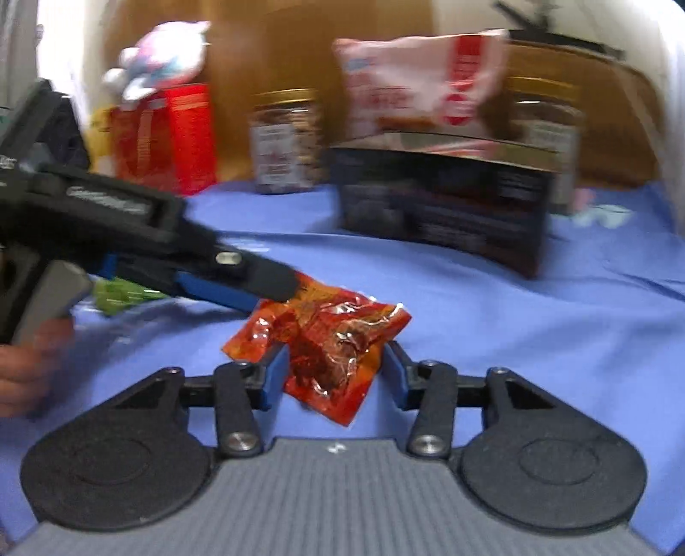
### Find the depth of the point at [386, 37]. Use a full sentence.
Measured from the camera, the point at [386, 37] is 0.362 m away.

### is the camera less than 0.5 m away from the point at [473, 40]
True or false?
true

